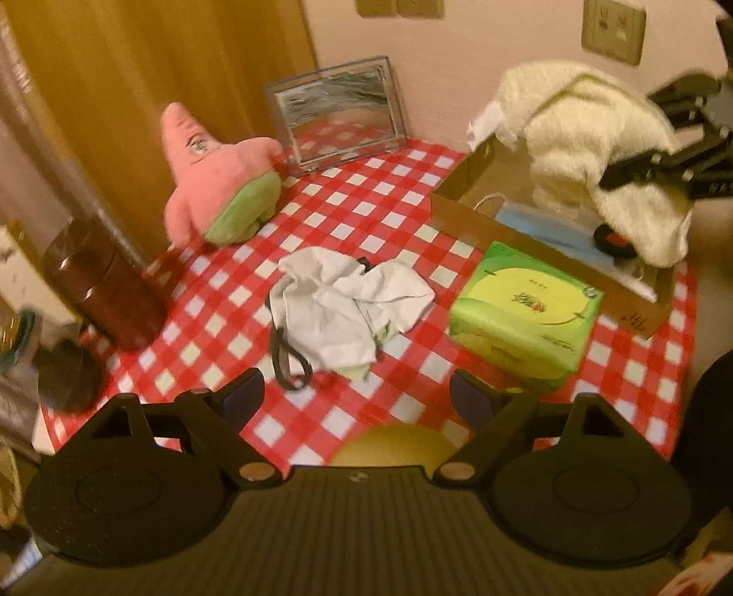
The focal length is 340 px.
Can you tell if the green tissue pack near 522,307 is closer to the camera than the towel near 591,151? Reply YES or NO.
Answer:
NO
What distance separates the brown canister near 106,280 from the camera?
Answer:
35.3 centimetres
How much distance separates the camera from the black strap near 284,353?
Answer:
33.8 centimetres
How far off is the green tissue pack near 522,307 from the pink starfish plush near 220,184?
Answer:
40.9 centimetres
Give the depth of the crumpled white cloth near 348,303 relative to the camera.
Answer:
36.7 centimetres
